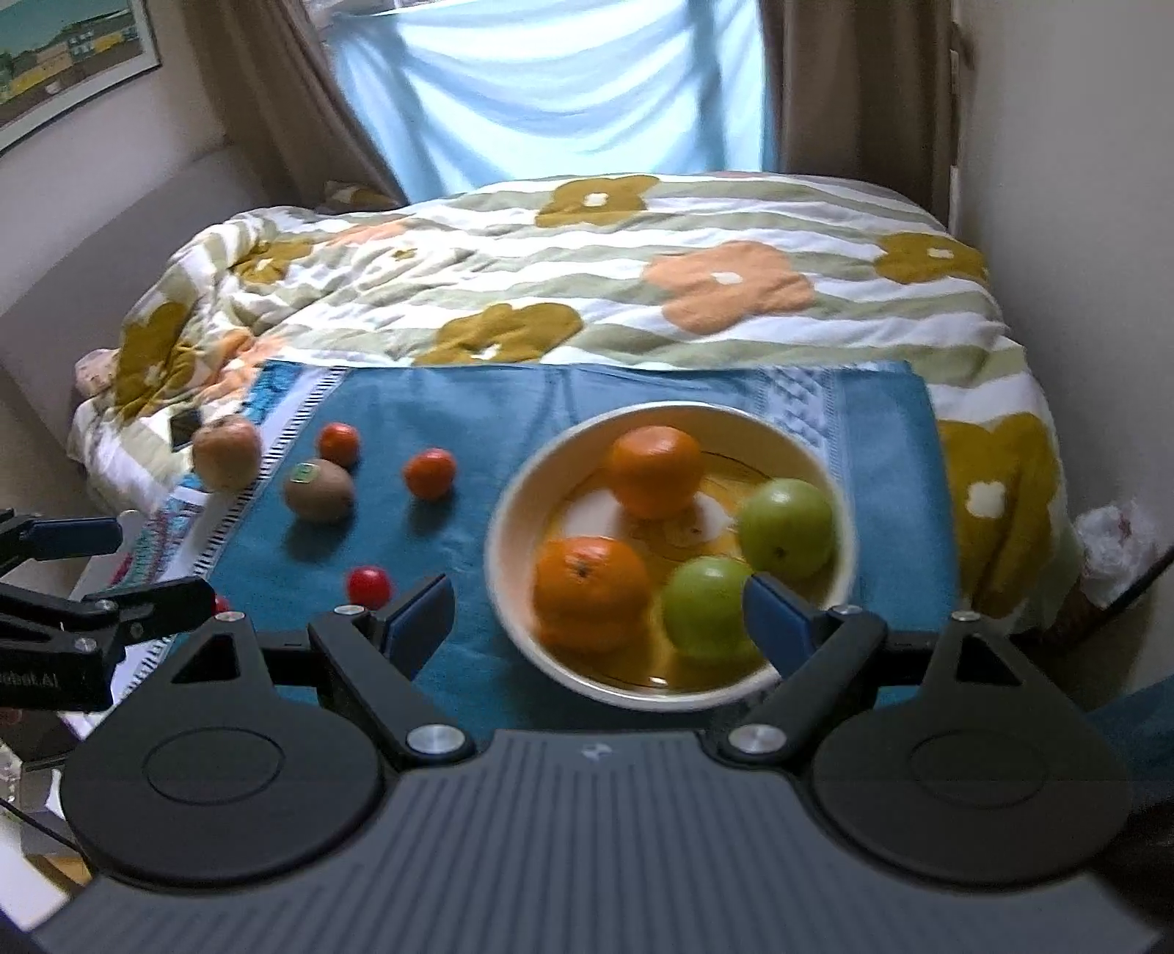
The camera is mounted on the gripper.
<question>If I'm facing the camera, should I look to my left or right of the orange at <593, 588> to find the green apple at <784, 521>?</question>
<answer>left</answer>
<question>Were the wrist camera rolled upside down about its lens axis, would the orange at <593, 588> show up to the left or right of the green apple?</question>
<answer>right</answer>
